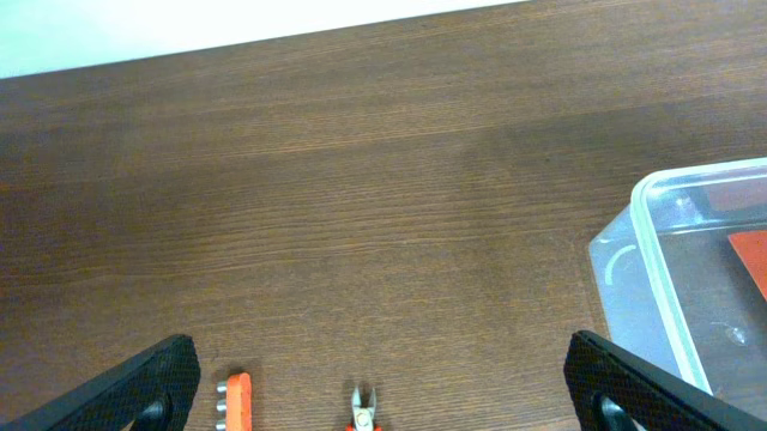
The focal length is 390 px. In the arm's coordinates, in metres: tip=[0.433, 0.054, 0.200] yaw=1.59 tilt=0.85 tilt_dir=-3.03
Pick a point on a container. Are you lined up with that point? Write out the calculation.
Container: pixel (672, 333)
Spot straight below the gripper: (413, 369)
Gap right in the picture ≈ 0.131 m
Gap up in the picture ≈ 0.015 m
Picture right, in the arm's axes = (cos(yaw), sin(yaw)) = (cos(1.59), sin(1.59)) = (-0.019, 1.000)
Picture up, in the arm's axes = (-sin(yaw), cos(yaw)) = (-1.000, -0.019)
Move = gap right × picture right + gap up × picture up = 0.131 × (-0.019, 1.000) + 0.015 × (-1.000, -0.019) = (-0.017, 0.131) m
Target = tip + move = (0.433, 0.054) + (-0.017, 0.131) = (0.416, 0.185) m
Distance to move = √((-0.017)² + 0.131²) = 0.132 m
Lined up (within 0.02 m)? 0.132 ≥ 0.02, so no
